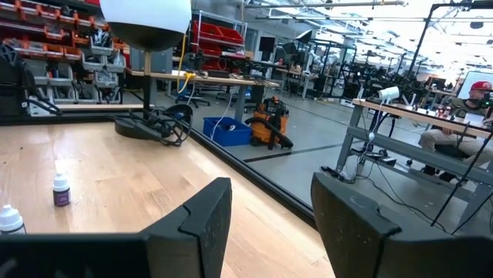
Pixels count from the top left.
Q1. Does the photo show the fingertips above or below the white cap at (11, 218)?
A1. above

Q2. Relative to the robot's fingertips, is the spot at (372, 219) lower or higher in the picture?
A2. lower

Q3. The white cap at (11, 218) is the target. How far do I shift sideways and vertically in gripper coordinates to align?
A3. left: 26.0 centimetres, then down: 11.3 centimetres

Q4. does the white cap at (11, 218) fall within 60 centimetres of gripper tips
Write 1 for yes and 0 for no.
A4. 1

